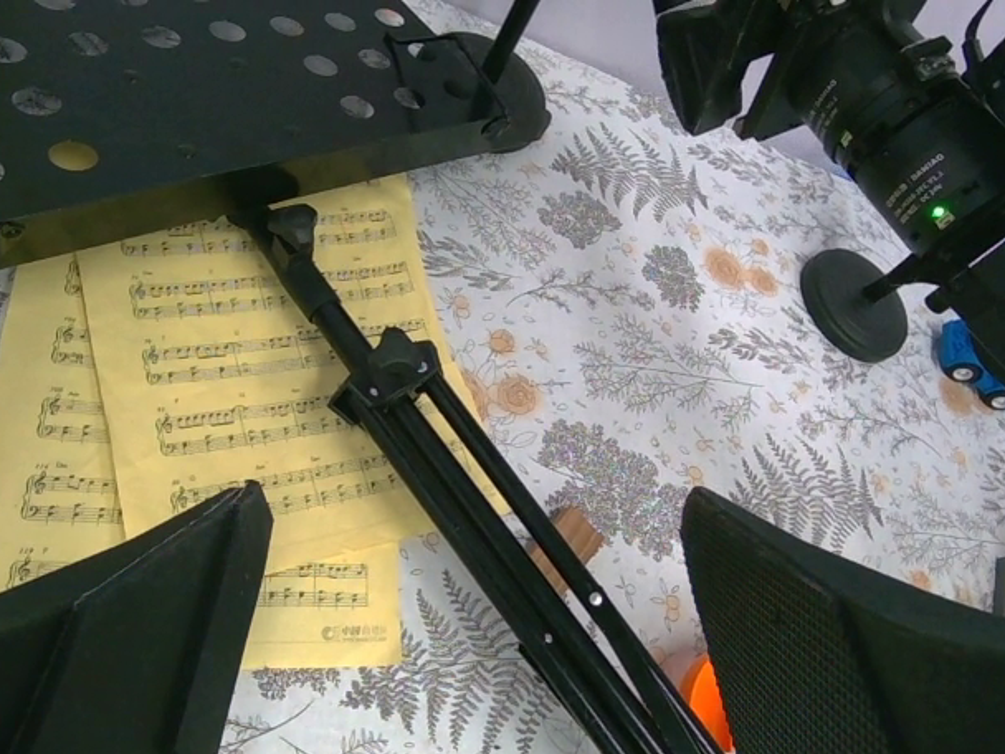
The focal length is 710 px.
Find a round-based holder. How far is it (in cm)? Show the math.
Location: (860, 323)
Edges: (817, 255), (890, 355)
Size in the image = √((890 − 817)² + (355 − 255)²) = 124 px
Physical size ≈ 10.9 cm
Depth = focal length × physical size / size in the image = 710 × 10.9 / 124 = 62.4 cm
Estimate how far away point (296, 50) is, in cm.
46.3
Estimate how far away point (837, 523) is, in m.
0.533
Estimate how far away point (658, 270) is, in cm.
56.8
